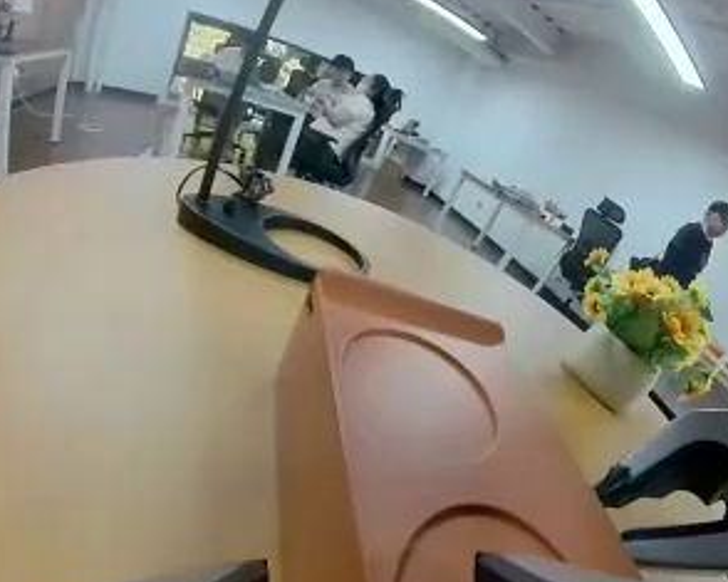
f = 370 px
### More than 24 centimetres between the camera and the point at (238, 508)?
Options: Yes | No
No

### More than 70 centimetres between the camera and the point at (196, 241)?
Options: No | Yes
No

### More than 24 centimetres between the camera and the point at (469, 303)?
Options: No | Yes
Yes

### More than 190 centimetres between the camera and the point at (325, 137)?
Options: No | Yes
Yes

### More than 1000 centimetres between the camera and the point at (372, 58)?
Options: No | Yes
No

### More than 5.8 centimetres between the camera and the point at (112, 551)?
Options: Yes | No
Yes

